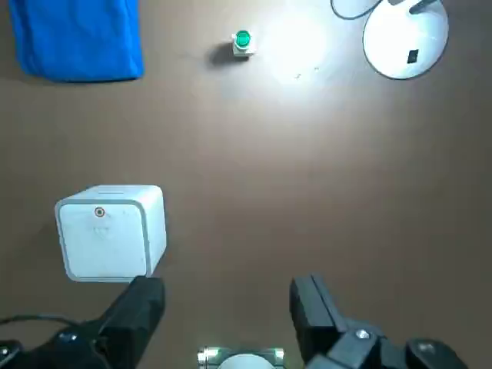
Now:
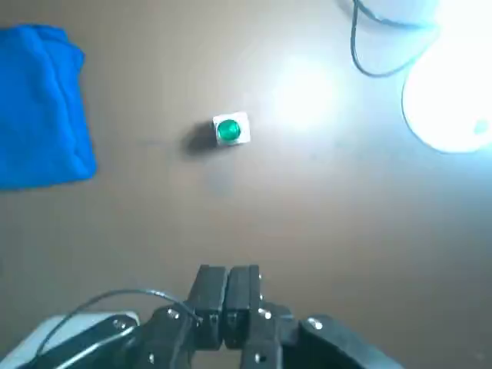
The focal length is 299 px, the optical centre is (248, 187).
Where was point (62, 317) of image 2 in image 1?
[105, 185]
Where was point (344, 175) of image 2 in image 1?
[319, 90]
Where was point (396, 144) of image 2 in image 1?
[357, 70]
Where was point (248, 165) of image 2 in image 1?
[252, 77]
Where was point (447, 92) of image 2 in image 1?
[394, 33]
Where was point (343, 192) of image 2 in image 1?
[318, 103]
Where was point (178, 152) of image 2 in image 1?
[203, 64]
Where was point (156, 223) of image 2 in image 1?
[181, 116]
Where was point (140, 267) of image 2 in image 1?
[166, 150]
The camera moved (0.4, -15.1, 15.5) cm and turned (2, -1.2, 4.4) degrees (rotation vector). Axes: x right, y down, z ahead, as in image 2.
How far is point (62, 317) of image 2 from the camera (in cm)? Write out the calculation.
In image 1: (105, 185)
Lens distortion: small
With the camera's turn undone = (105, 185) rotated by (-2, 1.2, -4.4) degrees = (113, 206)
Disparity in y = 206 - 317 = -111 px
Pixels from centre = 206 - 187 = 19 px
Depth = (focal length * move down - pixels from centre * move ahead) / disparity = (299 * (-15.1) - 19 * 15.5) / (-111) = (-4514.9 - 294.5) / (-111) = -4809.4 / (-111) = 43.3 cm
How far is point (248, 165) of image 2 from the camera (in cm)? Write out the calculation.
In image 1: (252, 77)
Lens distortion: small
With the camera's turn undone = (252, 77) rotated by (-2, 1.2, -4.4) degrees = (250, 88)
Disparity in y = 88 - 165 = -77 px
Pixels from centre = 88 - 187 = -99 px
Depth = (focal length * move down - pixels from centre * move ahead) / disparity = (299 * (-15.1) - (-99) * 15.5) / (-77) = (-4514.9 - (-1534.5)) / (-77) = -2980.4 / (-77) = 38.7 cm
